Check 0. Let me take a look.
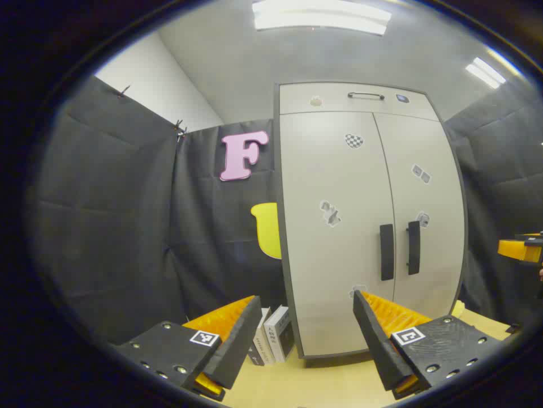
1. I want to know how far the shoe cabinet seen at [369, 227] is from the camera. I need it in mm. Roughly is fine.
354 millimetres.
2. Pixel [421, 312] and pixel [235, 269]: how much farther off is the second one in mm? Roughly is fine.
575 millimetres.
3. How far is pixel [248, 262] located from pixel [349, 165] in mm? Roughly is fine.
713 millimetres.
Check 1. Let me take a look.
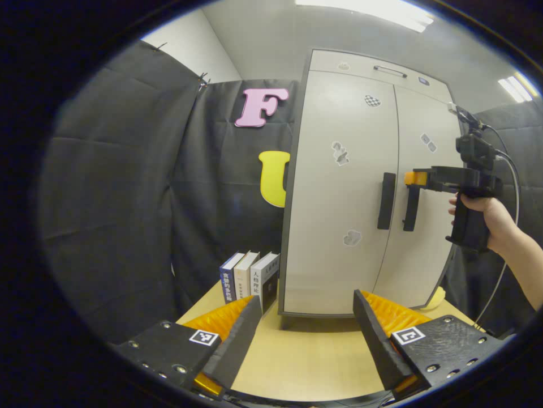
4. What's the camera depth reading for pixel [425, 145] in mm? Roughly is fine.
331 millimetres.
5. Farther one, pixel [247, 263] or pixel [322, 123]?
Pixel [247, 263].
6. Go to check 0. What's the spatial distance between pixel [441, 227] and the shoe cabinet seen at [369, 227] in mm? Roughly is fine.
226 millimetres.
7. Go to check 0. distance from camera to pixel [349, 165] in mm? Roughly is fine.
375 millimetres.
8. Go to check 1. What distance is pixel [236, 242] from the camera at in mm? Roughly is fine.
949 millimetres.
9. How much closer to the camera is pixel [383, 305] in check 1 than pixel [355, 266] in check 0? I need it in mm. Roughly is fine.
254 millimetres.
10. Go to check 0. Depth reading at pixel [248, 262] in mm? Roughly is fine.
859 millimetres.
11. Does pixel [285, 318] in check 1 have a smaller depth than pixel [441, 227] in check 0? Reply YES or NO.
NO.
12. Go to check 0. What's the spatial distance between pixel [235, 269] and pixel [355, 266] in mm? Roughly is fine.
671 millimetres.
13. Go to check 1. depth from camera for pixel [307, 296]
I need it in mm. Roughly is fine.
441 millimetres.
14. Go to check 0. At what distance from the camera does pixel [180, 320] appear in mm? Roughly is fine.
702 millimetres.
